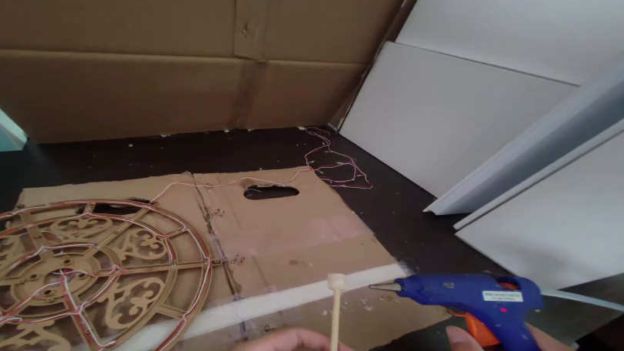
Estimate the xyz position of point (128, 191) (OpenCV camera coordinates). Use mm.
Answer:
(-242, 24, 292)

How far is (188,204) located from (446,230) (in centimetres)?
37.8

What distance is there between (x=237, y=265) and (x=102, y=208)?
190mm

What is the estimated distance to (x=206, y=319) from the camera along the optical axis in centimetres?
17.3

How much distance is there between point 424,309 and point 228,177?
13.08 inches

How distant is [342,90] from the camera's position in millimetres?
604

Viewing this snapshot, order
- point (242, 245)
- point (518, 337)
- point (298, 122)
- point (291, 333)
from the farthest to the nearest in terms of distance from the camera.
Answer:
1. point (298, 122)
2. point (242, 245)
3. point (518, 337)
4. point (291, 333)

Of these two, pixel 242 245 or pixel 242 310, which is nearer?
pixel 242 310

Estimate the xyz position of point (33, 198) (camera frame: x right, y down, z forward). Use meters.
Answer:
(-0.332, 0.031, 0.241)

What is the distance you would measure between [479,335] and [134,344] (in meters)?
0.268

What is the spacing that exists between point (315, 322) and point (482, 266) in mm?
264

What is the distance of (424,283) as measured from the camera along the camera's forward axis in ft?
0.615

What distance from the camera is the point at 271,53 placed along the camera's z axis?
1.447ft

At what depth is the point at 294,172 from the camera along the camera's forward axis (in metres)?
0.436

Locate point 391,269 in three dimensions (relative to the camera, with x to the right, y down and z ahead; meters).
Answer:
(0.093, 0.148, 0.287)

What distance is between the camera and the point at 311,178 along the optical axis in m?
0.429

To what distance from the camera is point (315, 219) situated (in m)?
0.334

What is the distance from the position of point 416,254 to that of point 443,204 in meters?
0.127

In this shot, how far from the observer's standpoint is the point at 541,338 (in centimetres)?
18.0

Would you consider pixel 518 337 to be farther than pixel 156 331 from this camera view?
Yes

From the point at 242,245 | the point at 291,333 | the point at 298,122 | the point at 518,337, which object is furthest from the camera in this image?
the point at 298,122

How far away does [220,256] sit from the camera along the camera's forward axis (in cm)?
23.3

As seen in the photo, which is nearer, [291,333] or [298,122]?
[291,333]
